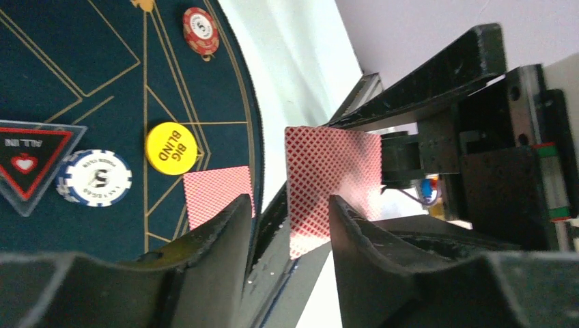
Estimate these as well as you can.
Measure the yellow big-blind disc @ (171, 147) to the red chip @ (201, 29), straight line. 13.5 centimetres
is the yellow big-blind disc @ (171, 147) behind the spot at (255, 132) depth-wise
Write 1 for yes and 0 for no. 0
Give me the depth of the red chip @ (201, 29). 31.1 centimetres
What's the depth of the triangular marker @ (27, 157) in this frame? 19.2 centimetres
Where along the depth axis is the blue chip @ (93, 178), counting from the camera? 20.1 centimetres
